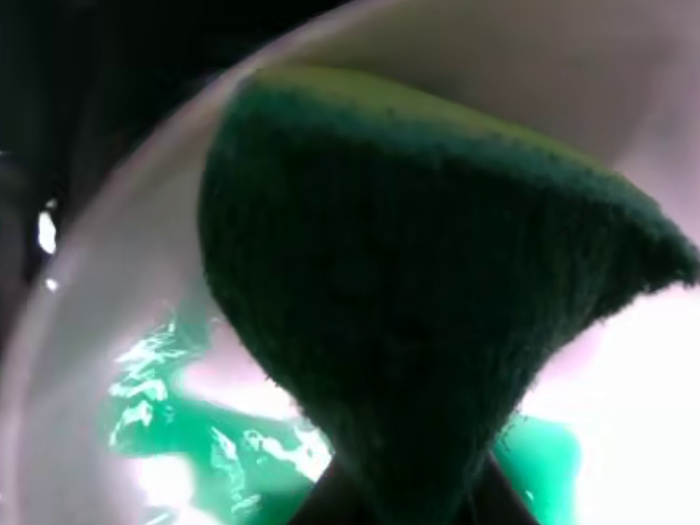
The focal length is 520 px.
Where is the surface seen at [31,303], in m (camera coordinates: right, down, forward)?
(-0.056, 0.007, 0.099)

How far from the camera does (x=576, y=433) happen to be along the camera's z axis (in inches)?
4.29

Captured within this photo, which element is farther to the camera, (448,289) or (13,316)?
(13,316)

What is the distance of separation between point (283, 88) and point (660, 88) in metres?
0.061

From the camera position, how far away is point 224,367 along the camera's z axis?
0.340 feet

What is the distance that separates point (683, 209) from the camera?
88mm

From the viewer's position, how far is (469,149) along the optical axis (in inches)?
2.90

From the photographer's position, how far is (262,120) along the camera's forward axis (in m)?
0.079

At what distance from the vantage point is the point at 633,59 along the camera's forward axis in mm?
77

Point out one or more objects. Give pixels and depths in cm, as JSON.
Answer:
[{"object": "green sponge", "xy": [426, 288], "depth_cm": 7.2}]

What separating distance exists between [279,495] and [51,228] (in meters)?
0.069

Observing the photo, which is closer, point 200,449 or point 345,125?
point 345,125

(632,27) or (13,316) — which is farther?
(13,316)

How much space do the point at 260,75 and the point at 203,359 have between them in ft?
0.177

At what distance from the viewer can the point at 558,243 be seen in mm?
75

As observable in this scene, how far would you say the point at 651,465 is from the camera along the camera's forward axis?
4.41 inches

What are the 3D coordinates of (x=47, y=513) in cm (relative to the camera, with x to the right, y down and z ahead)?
(-6.4, 5.3, 11.9)

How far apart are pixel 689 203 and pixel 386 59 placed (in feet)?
0.199
